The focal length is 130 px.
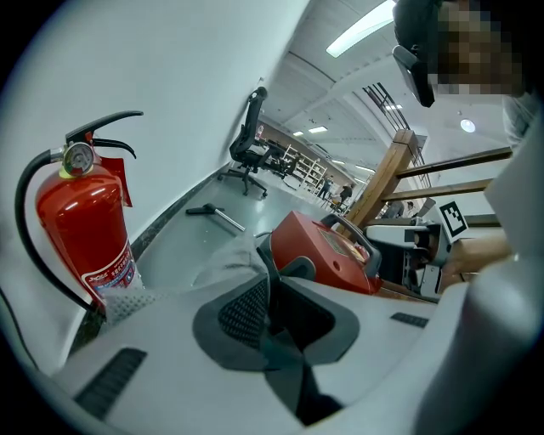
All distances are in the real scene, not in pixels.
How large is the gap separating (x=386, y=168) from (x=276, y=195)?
1.58 metres

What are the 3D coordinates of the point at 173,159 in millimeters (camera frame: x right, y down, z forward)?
(-398, -230, 427)

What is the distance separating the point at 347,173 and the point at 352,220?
17.074 ft

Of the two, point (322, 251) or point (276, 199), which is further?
point (276, 199)

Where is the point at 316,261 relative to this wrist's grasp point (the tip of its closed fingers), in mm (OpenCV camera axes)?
(42, -2, 24)

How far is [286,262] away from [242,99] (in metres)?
1.42

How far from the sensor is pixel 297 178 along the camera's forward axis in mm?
5074

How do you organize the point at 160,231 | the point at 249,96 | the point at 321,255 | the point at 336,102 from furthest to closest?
the point at 336,102
the point at 249,96
the point at 160,231
the point at 321,255

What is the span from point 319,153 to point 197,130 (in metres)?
5.86

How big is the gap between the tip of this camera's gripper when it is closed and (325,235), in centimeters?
12.5

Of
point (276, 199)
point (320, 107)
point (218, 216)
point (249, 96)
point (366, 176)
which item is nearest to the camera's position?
point (218, 216)

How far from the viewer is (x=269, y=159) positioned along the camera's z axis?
1380 millimetres

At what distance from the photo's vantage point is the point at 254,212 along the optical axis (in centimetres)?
117.0

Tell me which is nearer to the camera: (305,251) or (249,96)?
(305,251)

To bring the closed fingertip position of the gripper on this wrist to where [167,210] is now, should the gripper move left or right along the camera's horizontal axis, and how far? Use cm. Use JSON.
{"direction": "left", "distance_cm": 51.0}

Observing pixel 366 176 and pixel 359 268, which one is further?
pixel 366 176

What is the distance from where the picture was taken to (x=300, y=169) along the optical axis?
4967mm

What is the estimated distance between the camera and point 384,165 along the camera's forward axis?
2.496ft

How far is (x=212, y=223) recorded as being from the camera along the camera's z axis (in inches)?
29.37

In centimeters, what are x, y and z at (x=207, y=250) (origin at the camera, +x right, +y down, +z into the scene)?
(-30.5, 16.8, 57.0)

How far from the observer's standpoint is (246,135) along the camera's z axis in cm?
122.8

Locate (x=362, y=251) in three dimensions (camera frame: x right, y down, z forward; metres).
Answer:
(0.201, 0.081, 0.243)

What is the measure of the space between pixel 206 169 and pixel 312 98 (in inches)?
146.41

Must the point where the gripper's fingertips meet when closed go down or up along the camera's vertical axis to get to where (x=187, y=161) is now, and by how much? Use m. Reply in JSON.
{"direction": "up", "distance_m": 0.331}

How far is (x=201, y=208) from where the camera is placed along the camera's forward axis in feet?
2.48

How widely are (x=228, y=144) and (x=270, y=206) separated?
92.6 centimetres

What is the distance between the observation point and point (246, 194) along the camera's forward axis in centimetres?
143.3
